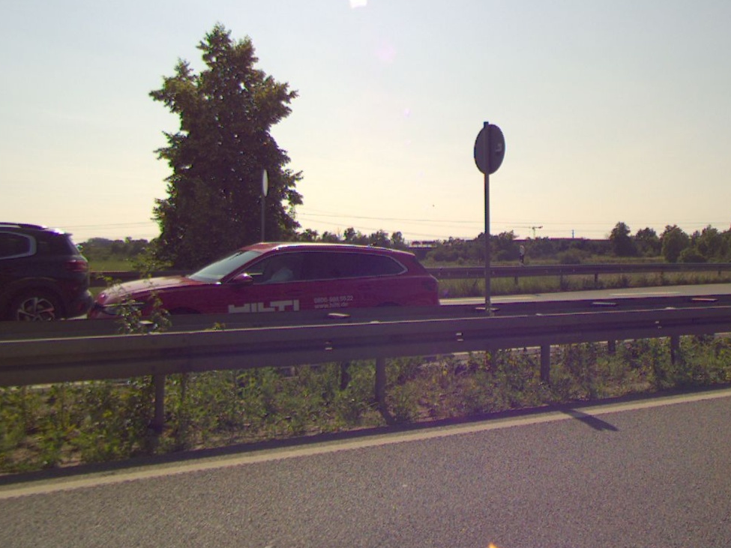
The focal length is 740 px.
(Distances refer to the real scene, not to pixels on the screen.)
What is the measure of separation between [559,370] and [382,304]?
7.18ft

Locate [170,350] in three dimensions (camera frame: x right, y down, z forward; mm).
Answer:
(-1496, 560, 5914)

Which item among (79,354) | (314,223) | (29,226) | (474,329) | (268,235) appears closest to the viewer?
(79,354)

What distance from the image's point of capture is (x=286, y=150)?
21.7m

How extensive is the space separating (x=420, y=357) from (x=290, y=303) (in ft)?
5.35

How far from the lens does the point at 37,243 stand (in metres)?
12.0

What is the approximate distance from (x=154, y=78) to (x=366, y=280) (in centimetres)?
1299

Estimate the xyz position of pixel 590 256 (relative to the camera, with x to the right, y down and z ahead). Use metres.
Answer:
(7.44, -0.55, 23.86)

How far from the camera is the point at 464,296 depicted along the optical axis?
936cm

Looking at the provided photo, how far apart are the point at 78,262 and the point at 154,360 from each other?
3.29 feet

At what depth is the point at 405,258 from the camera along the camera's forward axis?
36.0 ft

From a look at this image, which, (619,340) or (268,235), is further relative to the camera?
(268,235)

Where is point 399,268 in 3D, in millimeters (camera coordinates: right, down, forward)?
(509, -91, 10892)

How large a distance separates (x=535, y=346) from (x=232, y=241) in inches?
520

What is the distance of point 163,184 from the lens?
22180 mm

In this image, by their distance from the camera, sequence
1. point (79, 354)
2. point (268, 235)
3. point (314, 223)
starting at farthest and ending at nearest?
point (314, 223) > point (268, 235) > point (79, 354)

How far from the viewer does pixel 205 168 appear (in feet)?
70.0

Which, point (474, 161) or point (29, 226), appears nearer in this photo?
point (474, 161)

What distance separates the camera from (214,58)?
21.9 metres

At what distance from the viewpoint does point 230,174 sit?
2141 centimetres

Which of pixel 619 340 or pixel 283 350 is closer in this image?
pixel 283 350

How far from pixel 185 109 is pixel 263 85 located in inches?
91.0

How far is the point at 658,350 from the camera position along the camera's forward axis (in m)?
8.68
